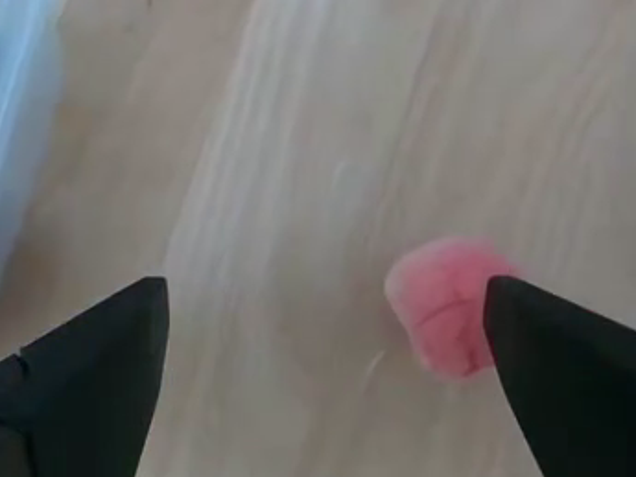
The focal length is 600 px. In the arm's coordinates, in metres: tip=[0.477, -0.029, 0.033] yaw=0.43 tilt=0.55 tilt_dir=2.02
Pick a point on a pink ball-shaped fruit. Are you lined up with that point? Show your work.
Pink ball-shaped fruit: at (434, 288)
Where the gripper would land: (321, 311)
Error right in the image: about 0.022 m
Error up in the image: about 0.004 m
Image right, in the arm's axes = (cos(yaw), sin(yaw)) = (cos(0.43), sin(0.43)) = (0.909, 0.417)
Image up, in the arm's axes = (-sin(yaw), cos(yaw)) = (-0.417, 0.909)
Move = error right * image right + error up * image up = 0.022 * (0.909, 0.417) + 0.004 * (-0.417, 0.909) = (0.018, 0.013) m
Goal = tip + move = (0.477, -0.029) + (0.018, 0.013) = (0.495, -0.016) m
Length of the move = sqrt(0.018^2 + 0.013^2) = 0.022 m
Lined up (within 0.02 m)? 0.022 >= 0.02, so no
